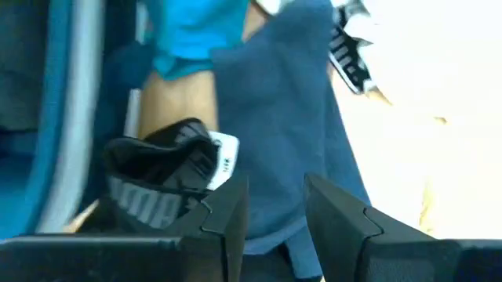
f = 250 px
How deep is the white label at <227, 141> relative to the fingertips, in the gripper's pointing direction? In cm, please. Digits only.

11

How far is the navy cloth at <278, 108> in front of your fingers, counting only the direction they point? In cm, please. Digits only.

11

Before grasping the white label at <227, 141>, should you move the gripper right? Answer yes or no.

no

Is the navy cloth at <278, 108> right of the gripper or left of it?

right

